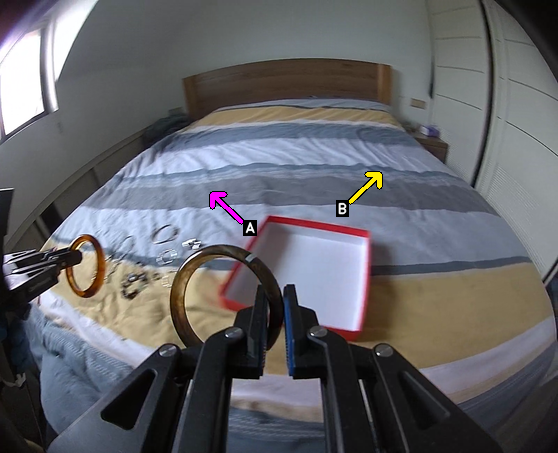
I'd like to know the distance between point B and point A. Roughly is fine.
521 mm

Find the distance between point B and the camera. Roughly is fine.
608 mm

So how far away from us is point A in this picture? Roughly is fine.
585 mm

